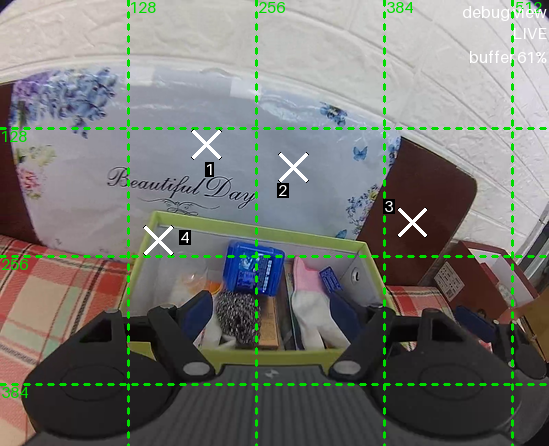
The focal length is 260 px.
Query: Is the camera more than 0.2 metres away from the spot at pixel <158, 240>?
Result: yes
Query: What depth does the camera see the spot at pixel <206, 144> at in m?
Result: around 0.239 metres
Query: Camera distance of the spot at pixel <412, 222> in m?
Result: around 0.341 metres
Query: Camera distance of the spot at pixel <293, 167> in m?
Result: around 0.267 metres
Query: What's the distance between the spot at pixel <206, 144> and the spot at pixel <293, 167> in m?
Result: around 0.094 metres
